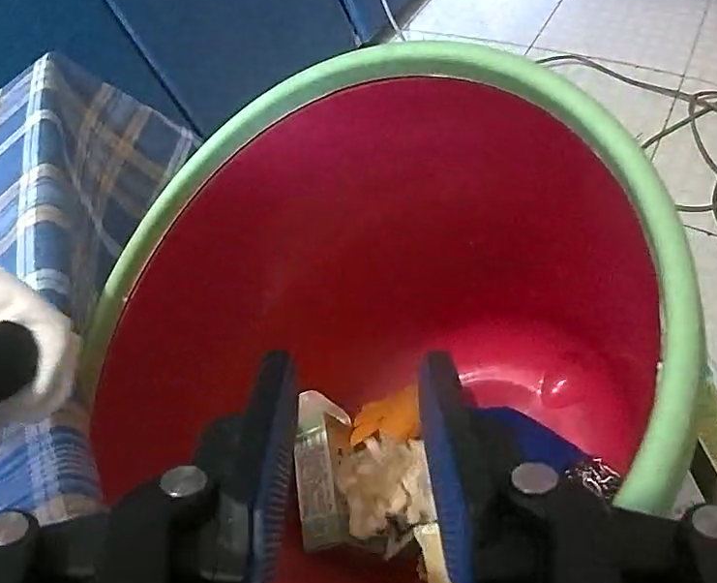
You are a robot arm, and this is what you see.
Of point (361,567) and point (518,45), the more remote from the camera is point (518,45).
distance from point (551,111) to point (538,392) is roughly 24.5 centimeters
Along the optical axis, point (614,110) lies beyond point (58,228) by 60.5 centimeters.
